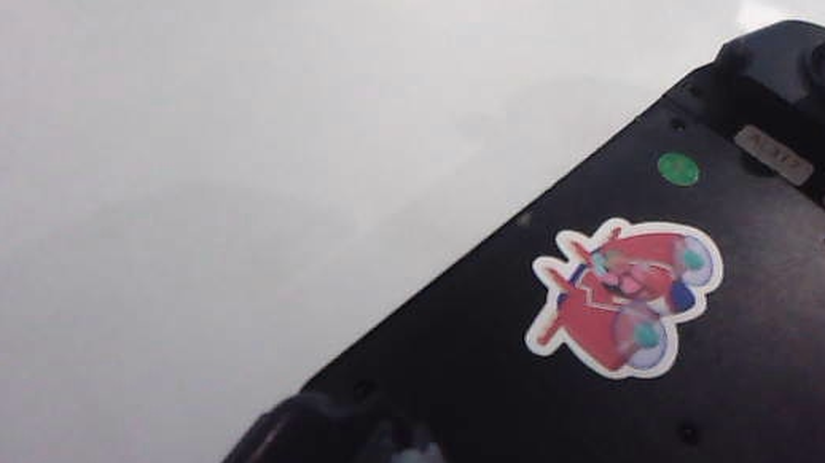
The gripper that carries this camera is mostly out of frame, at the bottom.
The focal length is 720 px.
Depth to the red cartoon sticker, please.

Approximately 15.1 centimetres

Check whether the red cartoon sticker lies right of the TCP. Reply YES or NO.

YES

